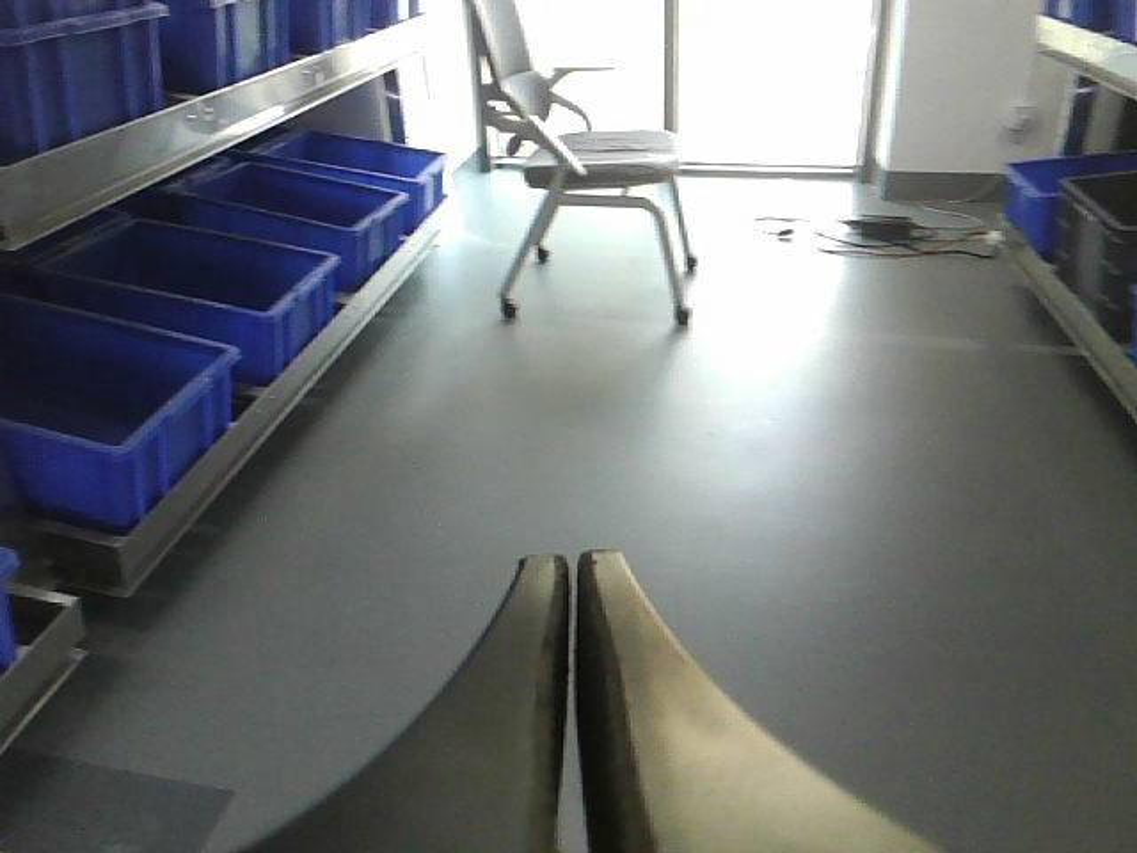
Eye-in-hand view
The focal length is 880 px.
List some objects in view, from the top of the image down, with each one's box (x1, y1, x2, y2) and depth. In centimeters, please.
gray office chair: [465, 0, 696, 325]; 245.1 cm
blue plastic bin: [160, 0, 291, 94]; 148.5 cm
blue plastic bin: [0, 2, 167, 163]; 116.1 cm
metal shelf rack: [0, 16, 444, 595]; 113.1 cm
blue plastic bin: [245, 132, 444, 233]; 273.8 cm
blue plastic bin: [1006, 151, 1137, 259]; 231.0 cm
blue plastic bin: [167, 162, 407, 291]; 236.4 cm
black power adapter: [846, 215, 917, 242]; 319.7 cm
blue plastic bin: [21, 222, 339, 386]; 200.4 cm
blue plastic bin: [0, 295, 238, 533]; 159.9 cm
metal shelf rack: [0, 585, 83, 752]; 118.8 cm
dark gray mat: [0, 750, 233, 853]; 117.2 cm

